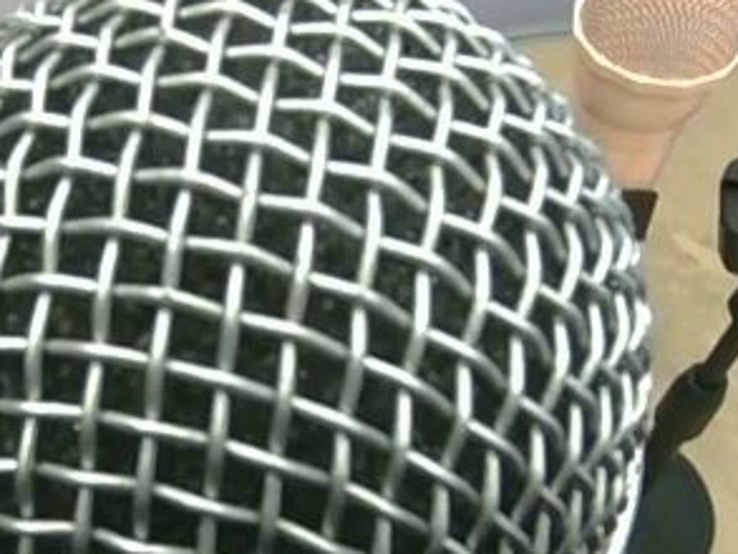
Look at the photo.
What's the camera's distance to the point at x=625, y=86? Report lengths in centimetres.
About 33.6cm
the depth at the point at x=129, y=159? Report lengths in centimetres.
About 6.9cm
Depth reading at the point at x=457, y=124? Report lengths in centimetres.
About 7.5cm
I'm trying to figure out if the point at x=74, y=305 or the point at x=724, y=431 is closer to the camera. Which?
The point at x=74, y=305
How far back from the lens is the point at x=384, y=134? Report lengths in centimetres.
About 7.3cm
